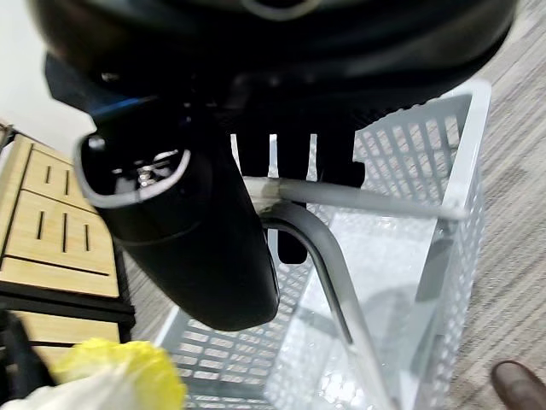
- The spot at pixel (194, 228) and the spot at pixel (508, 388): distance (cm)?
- 61.2 centimeters
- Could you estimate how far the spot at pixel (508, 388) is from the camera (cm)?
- 41.7 centimeters
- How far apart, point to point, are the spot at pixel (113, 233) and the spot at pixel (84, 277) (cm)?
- 122.3 centimeters
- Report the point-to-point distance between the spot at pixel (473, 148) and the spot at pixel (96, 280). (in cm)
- 126.0 centimeters
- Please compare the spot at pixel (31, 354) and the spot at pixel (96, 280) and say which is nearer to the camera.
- The spot at pixel (31, 354)
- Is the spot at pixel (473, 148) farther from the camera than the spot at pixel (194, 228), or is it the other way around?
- The spot at pixel (473, 148)
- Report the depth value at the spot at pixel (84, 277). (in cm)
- 102.6 centimeters
